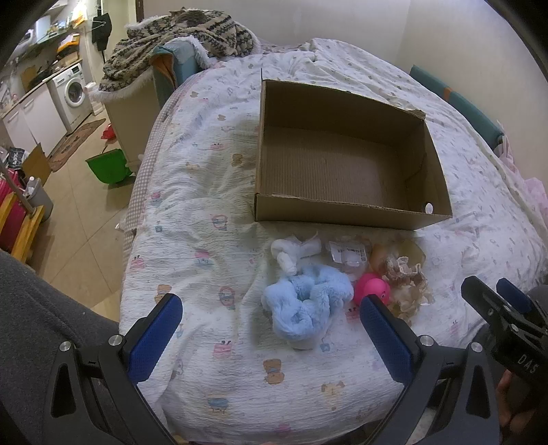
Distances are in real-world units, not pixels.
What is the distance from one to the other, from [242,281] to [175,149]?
10.14 inches

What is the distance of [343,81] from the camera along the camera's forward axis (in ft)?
2.36

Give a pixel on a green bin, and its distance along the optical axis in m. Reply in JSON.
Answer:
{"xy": [106, 168], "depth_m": 0.818}

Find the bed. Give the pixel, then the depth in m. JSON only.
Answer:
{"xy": [212, 191], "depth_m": 0.320}

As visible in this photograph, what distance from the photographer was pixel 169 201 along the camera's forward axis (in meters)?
0.28

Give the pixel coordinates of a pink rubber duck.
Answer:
(371, 289)

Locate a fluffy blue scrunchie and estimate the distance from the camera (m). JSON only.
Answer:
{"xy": [304, 304], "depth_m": 0.186}

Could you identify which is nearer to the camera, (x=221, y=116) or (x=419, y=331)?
(x=419, y=331)

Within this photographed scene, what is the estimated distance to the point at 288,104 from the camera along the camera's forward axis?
28.4 cm

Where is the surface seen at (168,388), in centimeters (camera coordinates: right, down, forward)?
(-10.2, 15.4, 14.9)

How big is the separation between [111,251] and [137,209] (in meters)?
0.66

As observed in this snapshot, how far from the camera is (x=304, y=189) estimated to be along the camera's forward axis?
0.31 m

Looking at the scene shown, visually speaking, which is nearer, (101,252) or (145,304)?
(145,304)

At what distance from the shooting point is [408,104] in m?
0.66

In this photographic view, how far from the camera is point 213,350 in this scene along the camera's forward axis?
18.6 cm

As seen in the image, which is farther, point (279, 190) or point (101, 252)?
point (101, 252)

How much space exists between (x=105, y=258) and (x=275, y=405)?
95.1cm

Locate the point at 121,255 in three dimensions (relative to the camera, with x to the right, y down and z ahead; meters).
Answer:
(-0.654, 0.098, 0.750)

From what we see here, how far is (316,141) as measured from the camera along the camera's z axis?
0.34m

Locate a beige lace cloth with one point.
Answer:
(407, 287)

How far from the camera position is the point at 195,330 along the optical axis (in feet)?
0.64

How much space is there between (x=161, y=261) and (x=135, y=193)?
189mm

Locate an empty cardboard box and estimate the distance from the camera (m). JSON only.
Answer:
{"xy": [342, 208], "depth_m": 0.221}
